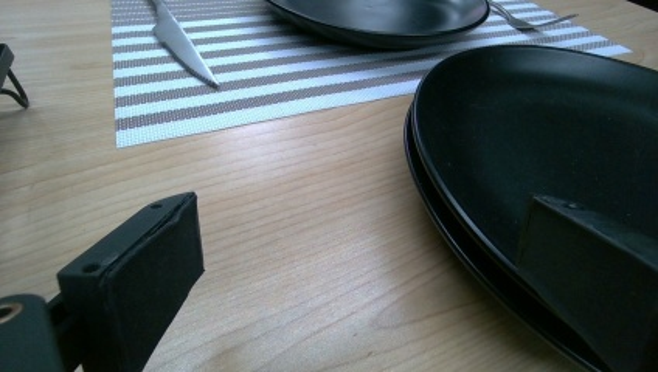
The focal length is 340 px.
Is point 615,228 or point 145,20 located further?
point 145,20

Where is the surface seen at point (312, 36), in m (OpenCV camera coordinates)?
(-0.013, -0.125, 0.281)

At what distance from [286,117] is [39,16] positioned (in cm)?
22.7

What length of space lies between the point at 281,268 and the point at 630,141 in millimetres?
210

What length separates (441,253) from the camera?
15.0cm

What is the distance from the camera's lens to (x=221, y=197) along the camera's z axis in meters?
0.158

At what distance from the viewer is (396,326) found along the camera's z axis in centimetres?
12.6

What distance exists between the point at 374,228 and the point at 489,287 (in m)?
0.056

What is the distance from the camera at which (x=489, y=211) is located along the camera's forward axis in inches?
5.42

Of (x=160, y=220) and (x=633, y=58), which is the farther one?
(x=633, y=58)

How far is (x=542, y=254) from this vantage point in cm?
7.6

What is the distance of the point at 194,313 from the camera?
0.122m

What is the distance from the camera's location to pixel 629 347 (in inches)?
2.28

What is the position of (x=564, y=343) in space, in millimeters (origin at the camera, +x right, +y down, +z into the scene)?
(64, 43, 91)

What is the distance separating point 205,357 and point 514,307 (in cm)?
10.3

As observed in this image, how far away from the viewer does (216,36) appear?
0.872 feet

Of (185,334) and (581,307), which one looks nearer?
(581,307)

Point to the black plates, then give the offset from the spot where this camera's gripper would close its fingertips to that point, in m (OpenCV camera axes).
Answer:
(543, 124), offset (0.117, -0.043, 0.083)
